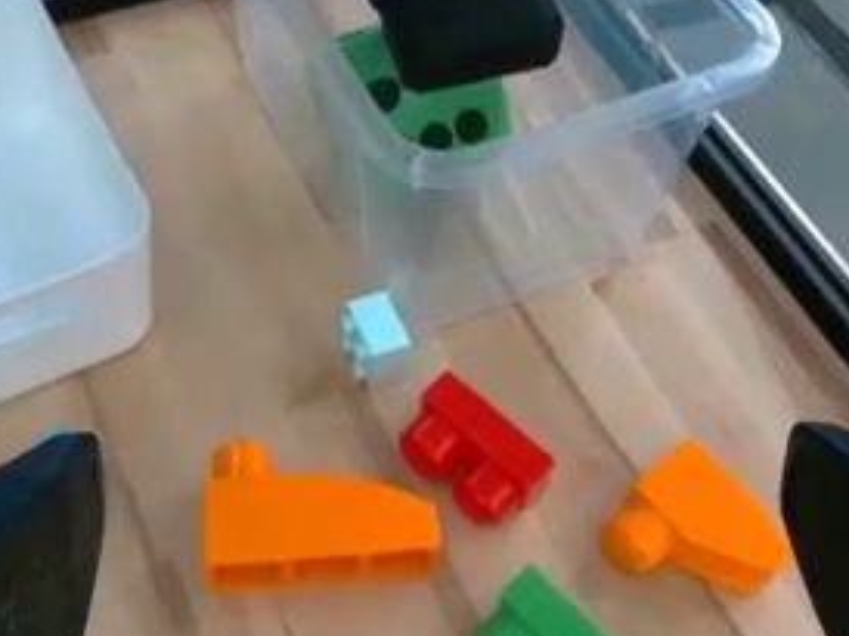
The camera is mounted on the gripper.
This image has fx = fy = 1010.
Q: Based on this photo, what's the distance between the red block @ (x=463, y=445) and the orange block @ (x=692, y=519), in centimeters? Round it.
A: It comes to 10 centimeters.
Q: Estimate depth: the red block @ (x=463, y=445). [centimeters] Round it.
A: It's about 44 centimeters away.
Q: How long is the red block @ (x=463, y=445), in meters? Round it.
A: Around 0.06 meters long.
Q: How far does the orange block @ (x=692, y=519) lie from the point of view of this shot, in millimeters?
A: 419 millimeters.
